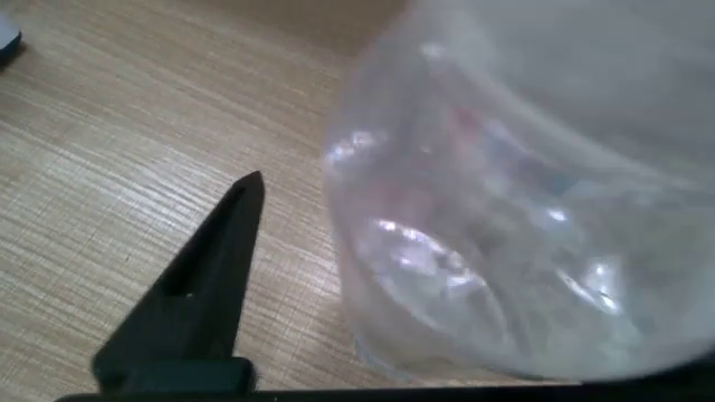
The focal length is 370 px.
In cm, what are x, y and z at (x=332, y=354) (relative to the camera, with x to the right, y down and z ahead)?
(-1.2, 8.0, 18.8)

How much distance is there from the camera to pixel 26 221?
0.198 m

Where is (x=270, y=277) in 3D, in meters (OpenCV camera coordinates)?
(-0.047, 0.043, 0.200)

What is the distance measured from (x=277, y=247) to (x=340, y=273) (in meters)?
0.039

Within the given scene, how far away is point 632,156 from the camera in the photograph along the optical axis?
0.226m

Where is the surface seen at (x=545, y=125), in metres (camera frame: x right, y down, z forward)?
(0.121, -0.048, 0.232)

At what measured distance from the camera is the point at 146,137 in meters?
0.225

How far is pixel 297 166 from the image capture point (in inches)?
9.01

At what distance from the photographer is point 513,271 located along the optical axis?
0.646 ft

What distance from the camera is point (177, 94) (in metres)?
0.239

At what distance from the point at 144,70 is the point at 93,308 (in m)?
0.155

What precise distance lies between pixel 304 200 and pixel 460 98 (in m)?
0.123

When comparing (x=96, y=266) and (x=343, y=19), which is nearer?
(x=96, y=266)

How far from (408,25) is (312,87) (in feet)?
0.327

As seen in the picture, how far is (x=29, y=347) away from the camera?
0.578 ft

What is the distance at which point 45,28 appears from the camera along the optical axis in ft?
0.812

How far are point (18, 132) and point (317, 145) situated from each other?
7.06 inches

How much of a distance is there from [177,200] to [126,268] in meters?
0.045

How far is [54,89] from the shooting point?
0.757 ft
